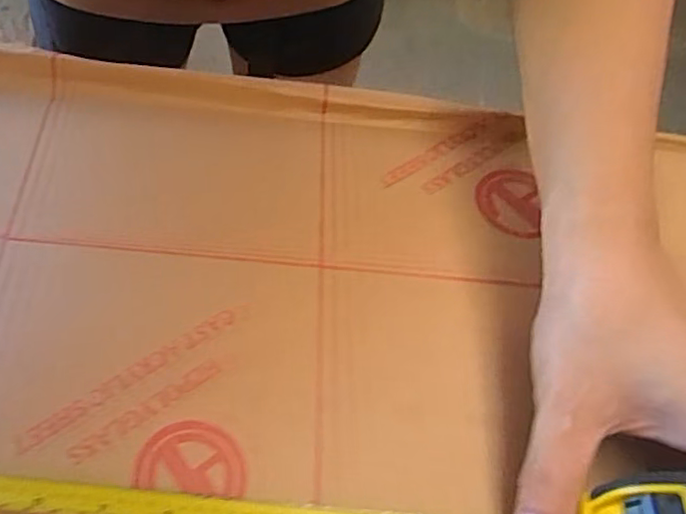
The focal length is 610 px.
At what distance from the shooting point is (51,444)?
23.3cm

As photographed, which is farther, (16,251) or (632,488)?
(16,251)

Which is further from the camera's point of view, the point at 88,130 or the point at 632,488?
the point at 88,130

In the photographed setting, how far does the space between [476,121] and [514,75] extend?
1.400 metres

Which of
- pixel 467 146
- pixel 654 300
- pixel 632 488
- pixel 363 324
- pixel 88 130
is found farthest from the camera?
pixel 467 146

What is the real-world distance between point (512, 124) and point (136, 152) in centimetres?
21.6

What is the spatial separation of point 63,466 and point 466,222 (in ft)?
0.762

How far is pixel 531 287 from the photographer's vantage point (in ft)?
1.026

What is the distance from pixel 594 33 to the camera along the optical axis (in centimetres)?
30.3

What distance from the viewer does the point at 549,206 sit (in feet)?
0.932

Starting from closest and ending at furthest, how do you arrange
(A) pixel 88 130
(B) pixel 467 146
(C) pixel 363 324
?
(C) pixel 363 324 → (A) pixel 88 130 → (B) pixel 467 146

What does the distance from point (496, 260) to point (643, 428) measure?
10.5 cm

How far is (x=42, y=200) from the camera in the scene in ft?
0.978

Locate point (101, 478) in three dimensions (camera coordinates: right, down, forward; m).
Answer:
(-0.098, 0.090, 0.230)

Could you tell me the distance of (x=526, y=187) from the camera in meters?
0.359

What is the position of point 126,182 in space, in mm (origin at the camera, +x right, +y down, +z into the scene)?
(-119, -41, 321)

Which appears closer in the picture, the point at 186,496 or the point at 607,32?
the point at 186,496

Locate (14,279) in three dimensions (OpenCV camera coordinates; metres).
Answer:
(-0.158, 0.011, 0.270)

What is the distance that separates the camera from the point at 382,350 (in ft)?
0.941

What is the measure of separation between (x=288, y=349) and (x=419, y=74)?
1.521 metres

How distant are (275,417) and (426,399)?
2.69 inches

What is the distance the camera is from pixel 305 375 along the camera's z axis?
0.273 meters

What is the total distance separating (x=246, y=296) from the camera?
0.290m
